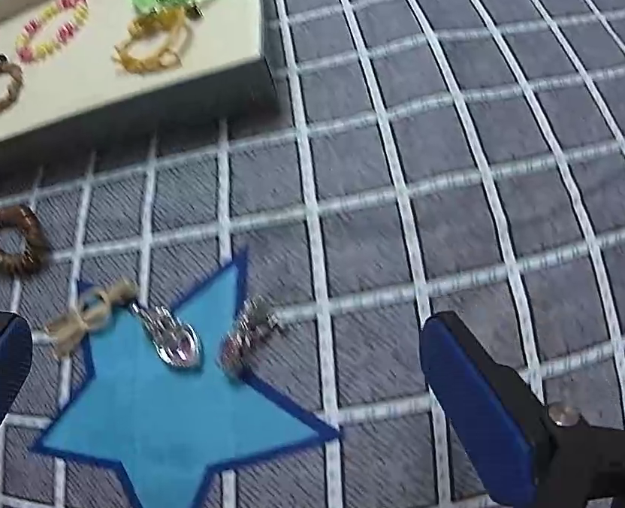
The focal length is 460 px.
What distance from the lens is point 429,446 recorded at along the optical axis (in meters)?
0.16

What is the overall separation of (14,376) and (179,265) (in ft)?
0.37

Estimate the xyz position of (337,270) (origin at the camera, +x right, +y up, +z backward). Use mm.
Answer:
(10, -7, -186)

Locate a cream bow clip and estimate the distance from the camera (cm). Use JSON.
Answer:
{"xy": [86, 318], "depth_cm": 19.2}

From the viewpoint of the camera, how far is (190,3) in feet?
0.84

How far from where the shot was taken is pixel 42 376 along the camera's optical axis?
186mm

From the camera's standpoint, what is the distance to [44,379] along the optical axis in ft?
0.61

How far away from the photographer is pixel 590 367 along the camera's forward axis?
0.15m

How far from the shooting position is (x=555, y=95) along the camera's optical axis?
19.9cm

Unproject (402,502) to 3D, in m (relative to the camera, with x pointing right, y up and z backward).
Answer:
(0.036, -0.090, -0.149)

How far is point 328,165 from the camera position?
20.6 cm

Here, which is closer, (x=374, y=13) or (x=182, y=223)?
(x=182, y=223)

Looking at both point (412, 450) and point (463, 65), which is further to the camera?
point (463, 65)

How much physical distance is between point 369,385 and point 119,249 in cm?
12.9

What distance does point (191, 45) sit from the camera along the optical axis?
25.1 centimetres

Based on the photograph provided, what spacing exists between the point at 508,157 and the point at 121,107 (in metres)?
0.18

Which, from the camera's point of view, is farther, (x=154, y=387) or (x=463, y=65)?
(x=463, y=65)

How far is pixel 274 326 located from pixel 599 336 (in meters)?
0.13
